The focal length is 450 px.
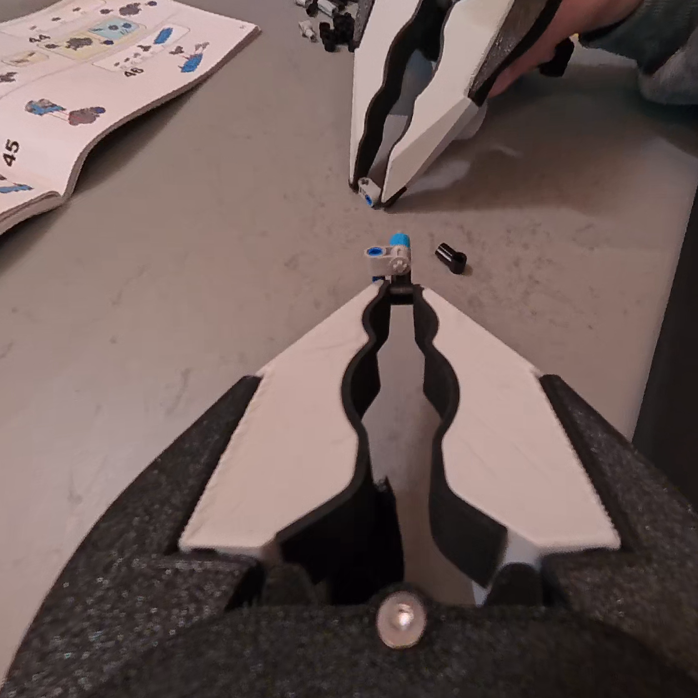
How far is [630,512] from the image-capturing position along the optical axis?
0.063 m

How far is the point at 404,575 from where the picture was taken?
0.153 m

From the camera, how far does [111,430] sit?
0.182m

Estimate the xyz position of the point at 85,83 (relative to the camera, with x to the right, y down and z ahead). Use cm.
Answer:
(-14.2, -14.9, 26.3)

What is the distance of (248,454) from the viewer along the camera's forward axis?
8.1 centimetres

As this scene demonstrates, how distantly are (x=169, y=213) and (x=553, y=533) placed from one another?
22.7 cm

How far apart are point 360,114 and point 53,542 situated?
213mm

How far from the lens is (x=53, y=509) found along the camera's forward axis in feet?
0.557

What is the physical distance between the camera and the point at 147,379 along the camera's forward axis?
0.191 meters

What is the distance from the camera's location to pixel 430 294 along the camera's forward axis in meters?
0.123

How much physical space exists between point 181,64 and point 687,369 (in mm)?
327

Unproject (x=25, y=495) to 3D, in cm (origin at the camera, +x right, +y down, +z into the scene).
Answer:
(-10.8, 4.9, 17.3)

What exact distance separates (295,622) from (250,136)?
0.857 feet

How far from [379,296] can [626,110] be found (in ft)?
0.899

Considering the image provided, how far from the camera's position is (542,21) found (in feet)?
0.551

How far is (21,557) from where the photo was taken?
0.536 feet

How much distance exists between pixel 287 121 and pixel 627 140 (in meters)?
0.212

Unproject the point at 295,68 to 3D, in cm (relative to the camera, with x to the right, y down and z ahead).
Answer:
(-3.2, -18.5, 29.1)
